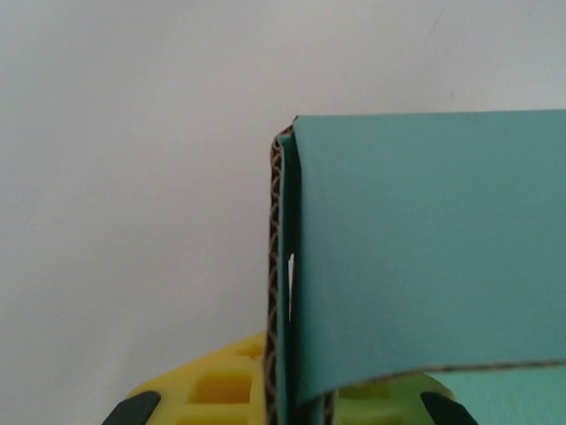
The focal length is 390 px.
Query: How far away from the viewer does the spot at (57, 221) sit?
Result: 23.6 cm
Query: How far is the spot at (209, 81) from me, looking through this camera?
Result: 24.9 cm
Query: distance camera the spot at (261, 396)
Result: 6.4 cm
